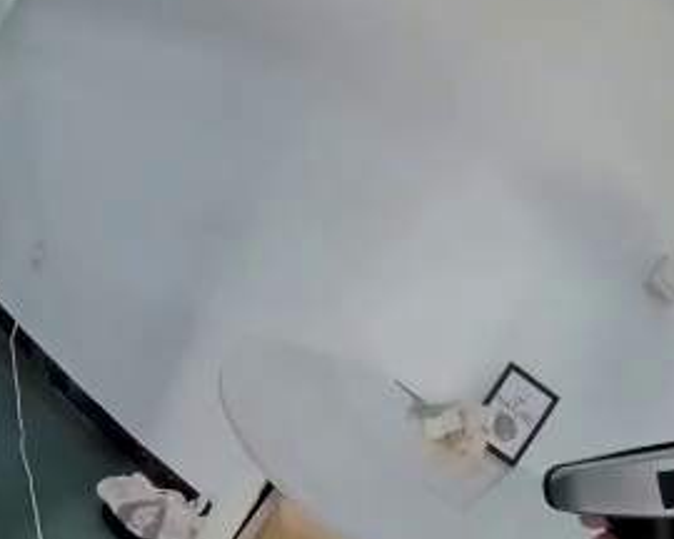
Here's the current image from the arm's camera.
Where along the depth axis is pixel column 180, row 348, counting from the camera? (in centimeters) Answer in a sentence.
Pixel column 180, row 348 is at a depth of 108.1 cm.
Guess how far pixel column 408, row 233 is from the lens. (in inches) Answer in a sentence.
From the viewpoint of this photo, pixel column 408, row 233 is 36.6 in away.
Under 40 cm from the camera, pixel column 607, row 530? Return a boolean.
true
